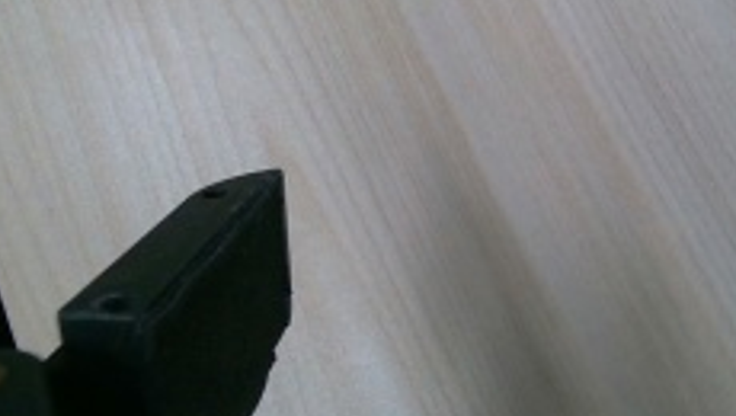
Which is closer: the point at (84, 11), the point at (584, 350)?
Answer:
the point at (584, 350)
Which is closer: the point at (161, 75), the point at (468, 356)?
Answer:
the point at (468, 356)
Which is closer: the point at (241, 120), the point at (731, 33)?
Answer:
the point at (731, 33)
What's the camera depth reading for the point at (555, 171), in inches? A rough figure will do.
Answer:
about 6 inches
how far the point at (161, 75) from the point at (241, 120)
Answer in inches. A rough figure will do.
Answer:
about 1 inch
